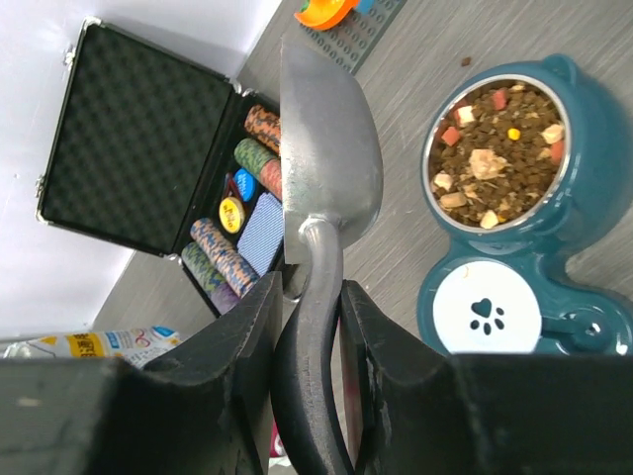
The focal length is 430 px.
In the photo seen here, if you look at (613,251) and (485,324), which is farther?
(485,324)

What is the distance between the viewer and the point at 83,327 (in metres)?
1.049

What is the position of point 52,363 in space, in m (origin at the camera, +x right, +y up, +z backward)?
(-0.021, -0.010, -0.034)

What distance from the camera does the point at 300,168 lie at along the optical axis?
0.149 m

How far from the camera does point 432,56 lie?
0.436m

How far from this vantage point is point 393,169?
45.9cm

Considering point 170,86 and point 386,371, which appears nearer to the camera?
point 386,371

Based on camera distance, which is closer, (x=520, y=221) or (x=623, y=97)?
(x=520, y=221)

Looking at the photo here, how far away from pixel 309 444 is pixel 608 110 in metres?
0.313

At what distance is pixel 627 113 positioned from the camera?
311 millimetres

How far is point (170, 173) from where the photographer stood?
643 mm

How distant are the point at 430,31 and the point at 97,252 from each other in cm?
76.1

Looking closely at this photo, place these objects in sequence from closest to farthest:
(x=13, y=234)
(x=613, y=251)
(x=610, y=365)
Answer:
(x=610, y=365) → (x=613, y=251) → (x=13, y=234)

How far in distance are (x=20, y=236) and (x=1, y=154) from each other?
0.184m

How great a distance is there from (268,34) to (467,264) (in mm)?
461

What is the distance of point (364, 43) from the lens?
0.489 meters

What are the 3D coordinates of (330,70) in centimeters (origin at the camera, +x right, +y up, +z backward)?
(0.6, 6.6, -16.8)

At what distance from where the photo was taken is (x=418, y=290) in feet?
1.399

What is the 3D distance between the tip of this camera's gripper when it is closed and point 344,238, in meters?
0.025

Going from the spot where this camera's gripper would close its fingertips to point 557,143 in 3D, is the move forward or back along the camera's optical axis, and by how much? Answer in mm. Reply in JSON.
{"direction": "forward", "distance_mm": 139}

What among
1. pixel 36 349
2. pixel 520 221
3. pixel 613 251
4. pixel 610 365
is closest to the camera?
pixel 610 365

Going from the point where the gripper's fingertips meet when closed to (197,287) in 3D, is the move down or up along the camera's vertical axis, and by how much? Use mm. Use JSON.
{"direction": "down", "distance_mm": 58}

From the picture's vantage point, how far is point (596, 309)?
28.8 centimetres

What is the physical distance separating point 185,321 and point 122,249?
0.278m

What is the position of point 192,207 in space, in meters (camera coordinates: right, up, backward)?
(-0.193, 0.047, -0.664)

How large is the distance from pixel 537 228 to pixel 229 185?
443 millimetres

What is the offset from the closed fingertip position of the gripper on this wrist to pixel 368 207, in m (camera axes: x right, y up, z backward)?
(0.022, 0.029, -0.010)
